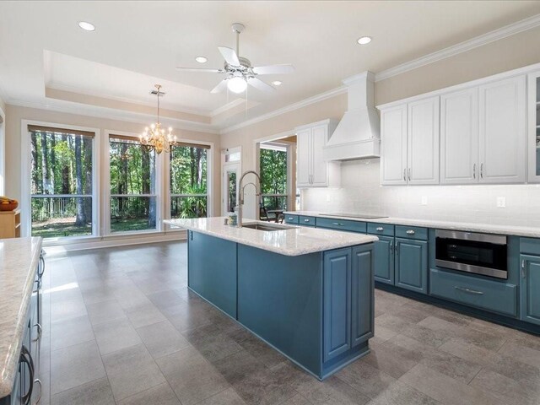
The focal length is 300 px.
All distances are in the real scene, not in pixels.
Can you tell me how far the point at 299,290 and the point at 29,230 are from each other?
617 centimetres

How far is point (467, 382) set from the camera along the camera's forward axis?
6.62ft

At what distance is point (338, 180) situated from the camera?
5.00 metres

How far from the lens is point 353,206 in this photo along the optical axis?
4855 millimetres

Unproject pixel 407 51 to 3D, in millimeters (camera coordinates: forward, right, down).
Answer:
(3699, 1717, -1885)

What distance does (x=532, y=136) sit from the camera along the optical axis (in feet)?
9.30

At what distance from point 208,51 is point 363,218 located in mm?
2973

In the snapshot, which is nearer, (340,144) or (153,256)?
(340,144)

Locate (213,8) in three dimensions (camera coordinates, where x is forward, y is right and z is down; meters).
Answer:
(2.89, -0.55, -1.89)

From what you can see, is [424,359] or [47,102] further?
[47,102]

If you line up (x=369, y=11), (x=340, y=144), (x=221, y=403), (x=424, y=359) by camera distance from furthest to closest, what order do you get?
(x=340, y=144) > (x=369, y=11) > (x=424, y=359) > (x=221, y=403)

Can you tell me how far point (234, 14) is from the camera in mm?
3000

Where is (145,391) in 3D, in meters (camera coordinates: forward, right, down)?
(1.95, -0.82, 1.24)

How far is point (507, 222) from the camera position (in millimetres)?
3242

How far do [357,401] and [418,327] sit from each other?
1.31 metres

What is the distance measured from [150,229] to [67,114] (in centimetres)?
305

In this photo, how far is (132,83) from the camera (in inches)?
216

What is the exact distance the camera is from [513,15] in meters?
2.97

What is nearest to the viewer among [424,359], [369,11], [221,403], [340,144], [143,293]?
[221,403]

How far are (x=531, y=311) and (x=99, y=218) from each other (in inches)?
287

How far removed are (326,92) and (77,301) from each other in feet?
15.5

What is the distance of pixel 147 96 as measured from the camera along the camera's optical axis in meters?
6.28

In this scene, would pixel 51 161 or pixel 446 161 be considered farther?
pixel 51 161
